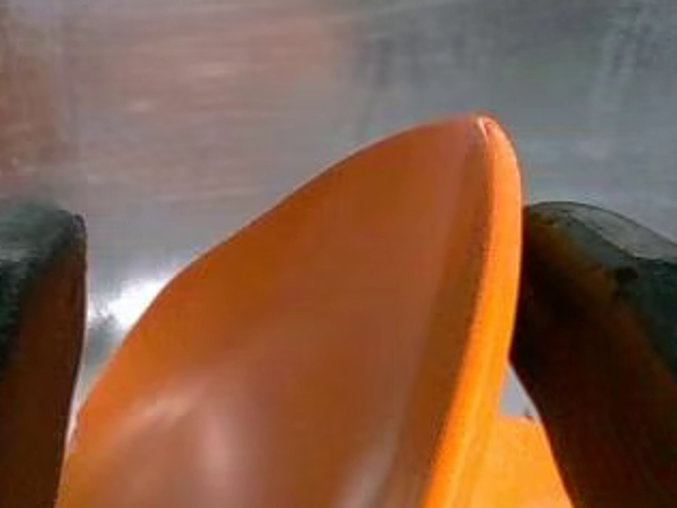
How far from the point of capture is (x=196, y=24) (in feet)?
1.019

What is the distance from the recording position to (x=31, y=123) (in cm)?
30.5

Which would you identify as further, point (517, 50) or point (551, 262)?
point (517, 50)

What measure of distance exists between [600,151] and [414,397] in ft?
1.132

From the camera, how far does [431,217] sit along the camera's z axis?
0.102 meters

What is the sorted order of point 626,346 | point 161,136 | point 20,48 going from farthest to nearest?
point 161,136 > point 20,48 > point 626,346

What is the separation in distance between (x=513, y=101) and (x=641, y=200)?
90 millimetres

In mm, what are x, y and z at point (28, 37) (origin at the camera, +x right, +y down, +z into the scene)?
(-109, -77, 287)

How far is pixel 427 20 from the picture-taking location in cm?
34.2

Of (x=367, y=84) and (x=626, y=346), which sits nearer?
(x=626, y=346)

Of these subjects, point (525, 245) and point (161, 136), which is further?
point (161, 136)

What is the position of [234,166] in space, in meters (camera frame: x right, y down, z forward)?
(-0.043, -0.037, 0.351)

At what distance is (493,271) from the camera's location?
0.082 metres

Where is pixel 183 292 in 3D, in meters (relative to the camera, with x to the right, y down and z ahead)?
(-0.032, 0.008, 0.174)

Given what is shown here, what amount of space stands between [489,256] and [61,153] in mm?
266

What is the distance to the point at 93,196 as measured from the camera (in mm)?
335

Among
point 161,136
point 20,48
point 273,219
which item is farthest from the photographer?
point 161,136

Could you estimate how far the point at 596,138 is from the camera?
1.300 feet

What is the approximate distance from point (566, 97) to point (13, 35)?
0.764 feet

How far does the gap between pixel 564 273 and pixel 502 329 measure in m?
0.012

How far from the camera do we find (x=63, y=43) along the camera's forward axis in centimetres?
29.4

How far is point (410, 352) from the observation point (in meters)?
0.086

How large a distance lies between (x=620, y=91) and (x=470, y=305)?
332 mm
